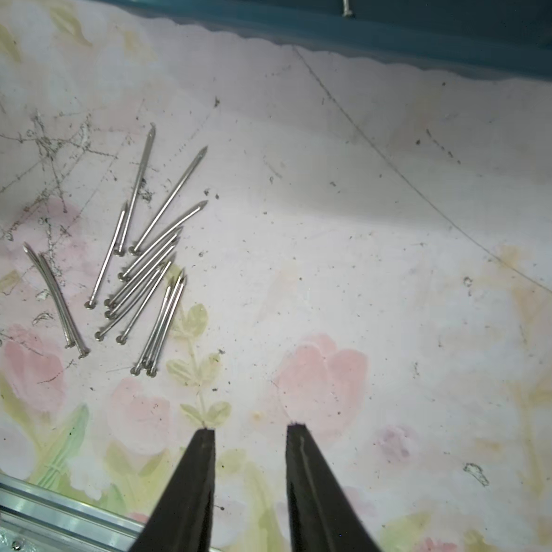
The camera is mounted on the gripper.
Distance, please: fingertips to the thin nail @ (90, 303).
0.164 m.

